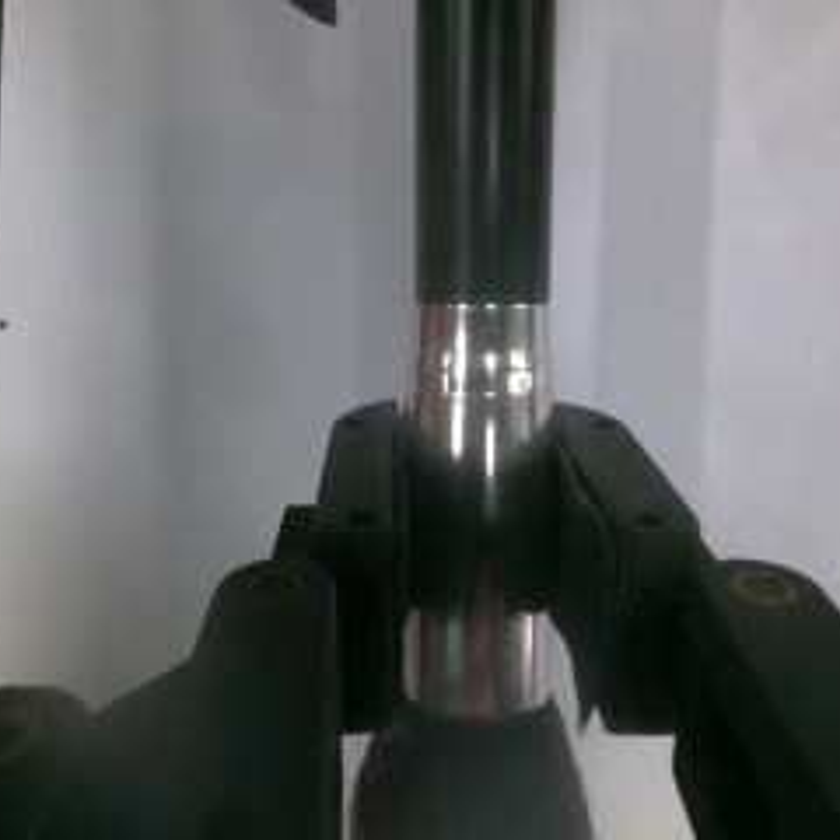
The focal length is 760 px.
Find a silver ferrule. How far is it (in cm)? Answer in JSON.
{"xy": [481, 393], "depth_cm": 7.8}
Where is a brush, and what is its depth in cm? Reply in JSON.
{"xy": [470, 775], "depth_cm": 7.7}
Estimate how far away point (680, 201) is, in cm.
14.3
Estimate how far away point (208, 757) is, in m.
0.049
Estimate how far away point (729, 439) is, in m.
0.146
